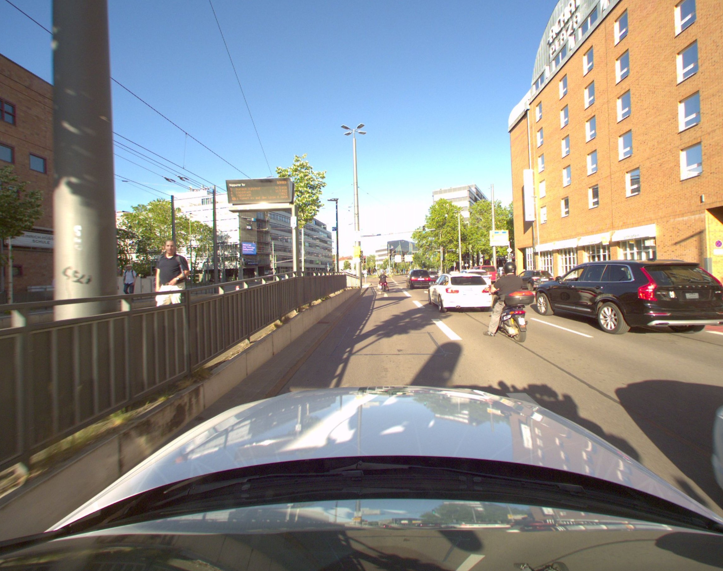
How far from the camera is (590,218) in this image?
24.1m

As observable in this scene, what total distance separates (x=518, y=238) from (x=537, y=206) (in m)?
6.22

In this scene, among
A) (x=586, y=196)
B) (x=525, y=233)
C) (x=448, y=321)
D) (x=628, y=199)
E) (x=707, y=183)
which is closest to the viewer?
(x=448, y=321)

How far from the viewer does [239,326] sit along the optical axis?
4474mm

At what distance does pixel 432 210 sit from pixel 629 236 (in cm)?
5984

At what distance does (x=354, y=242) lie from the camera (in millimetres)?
27425

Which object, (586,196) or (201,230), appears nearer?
(586,196)

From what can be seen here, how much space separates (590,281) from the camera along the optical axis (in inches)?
306

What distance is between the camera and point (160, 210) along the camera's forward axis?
7259cm

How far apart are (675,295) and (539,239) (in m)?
26.5

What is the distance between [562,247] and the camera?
1088 inches

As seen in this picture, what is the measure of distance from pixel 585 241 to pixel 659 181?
23.8ft

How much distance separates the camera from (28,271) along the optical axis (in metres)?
28.2

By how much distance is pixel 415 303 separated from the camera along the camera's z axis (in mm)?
14600

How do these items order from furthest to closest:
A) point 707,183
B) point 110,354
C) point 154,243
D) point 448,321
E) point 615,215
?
point 154,243
point 615,215
point 707,183
point 448,321
point 110,354

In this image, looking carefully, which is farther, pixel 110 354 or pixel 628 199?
pixel 628 199

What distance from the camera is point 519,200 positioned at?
121 ft

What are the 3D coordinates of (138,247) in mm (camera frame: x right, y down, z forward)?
(-41930, -7295, 60089)

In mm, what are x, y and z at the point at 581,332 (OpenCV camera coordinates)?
(5386, 1124, 7224)

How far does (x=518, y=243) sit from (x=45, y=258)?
49.8 m

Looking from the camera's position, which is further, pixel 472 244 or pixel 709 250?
pixel 472 244

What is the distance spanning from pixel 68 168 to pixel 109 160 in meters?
0.28

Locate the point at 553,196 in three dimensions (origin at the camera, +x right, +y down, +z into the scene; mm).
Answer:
(19377, -8850, 29302)
